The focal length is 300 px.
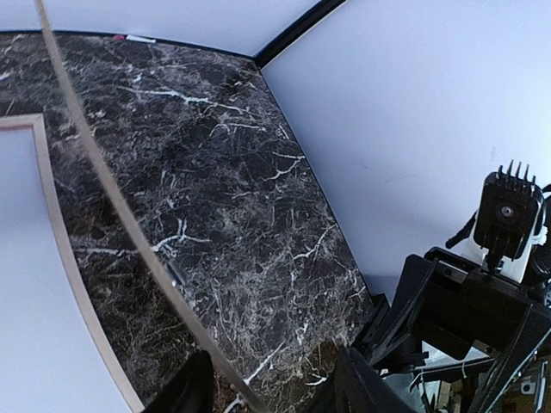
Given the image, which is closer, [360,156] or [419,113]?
[419,113]

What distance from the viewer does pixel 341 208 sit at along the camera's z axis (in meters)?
0.732

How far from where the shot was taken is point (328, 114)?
0.706 metres

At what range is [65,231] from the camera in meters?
0.256

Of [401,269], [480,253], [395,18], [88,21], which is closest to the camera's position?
[480,253]

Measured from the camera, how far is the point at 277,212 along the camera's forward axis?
540 millimetres

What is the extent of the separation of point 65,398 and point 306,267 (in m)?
0.440

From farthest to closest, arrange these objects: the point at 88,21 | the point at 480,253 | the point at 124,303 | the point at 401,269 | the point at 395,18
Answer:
the point at 401,269
the point at 395,18
the point at 88,21
the point at 124,303
the point at 480,253

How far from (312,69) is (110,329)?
715 millimetres

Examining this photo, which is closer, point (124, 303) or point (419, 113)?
point (124, 303)

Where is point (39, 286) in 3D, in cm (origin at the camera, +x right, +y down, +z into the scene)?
(-23.3, 8.0, 23.0)

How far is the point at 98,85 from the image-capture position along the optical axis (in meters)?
0.363

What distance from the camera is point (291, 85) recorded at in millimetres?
750

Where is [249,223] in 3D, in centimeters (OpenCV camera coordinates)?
(-3.1, 2.5, 47.9)

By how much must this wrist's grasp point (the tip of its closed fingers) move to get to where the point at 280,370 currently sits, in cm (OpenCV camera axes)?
(1.6, 19.2, 30.7)

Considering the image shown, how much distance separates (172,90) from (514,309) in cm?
53.4

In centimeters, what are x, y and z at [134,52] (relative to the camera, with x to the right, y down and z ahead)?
(-23.5, -27.2, 43.5)

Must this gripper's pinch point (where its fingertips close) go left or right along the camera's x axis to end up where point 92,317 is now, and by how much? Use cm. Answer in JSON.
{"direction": "left", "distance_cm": 17.8}

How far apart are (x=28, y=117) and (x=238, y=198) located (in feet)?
1.106

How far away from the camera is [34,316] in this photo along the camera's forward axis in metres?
0.215

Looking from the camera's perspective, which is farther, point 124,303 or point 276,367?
point 276,367

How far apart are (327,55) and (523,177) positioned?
0.669 metres

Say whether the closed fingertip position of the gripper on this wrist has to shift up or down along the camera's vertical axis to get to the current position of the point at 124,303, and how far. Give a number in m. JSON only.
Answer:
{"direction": "down", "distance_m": 0.053}

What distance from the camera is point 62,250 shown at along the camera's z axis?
0.812 feet

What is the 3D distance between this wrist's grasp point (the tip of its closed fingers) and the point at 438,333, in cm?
15.5

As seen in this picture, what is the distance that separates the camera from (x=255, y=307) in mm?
419

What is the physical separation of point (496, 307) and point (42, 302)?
1.265 ft
